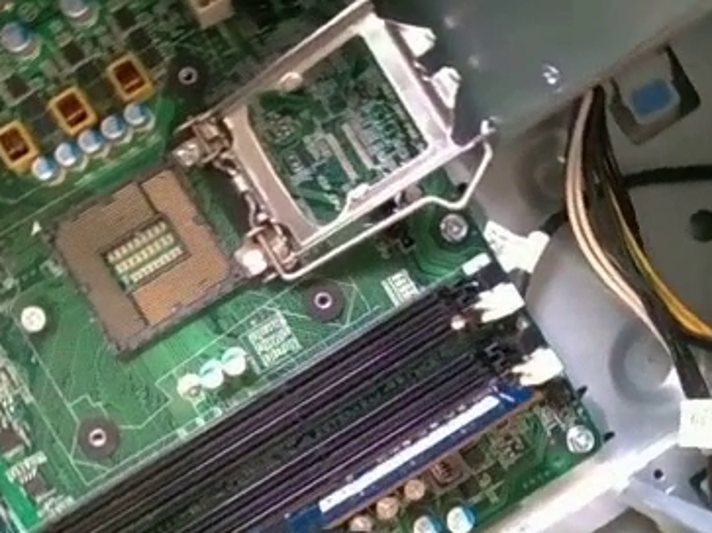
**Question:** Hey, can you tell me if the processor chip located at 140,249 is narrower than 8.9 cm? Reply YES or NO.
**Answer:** YES.

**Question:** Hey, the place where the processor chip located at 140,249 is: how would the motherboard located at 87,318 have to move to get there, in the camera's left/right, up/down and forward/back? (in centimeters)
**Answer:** 1.5 cm to the right; 1.9 cm up; 0.0 cm back.

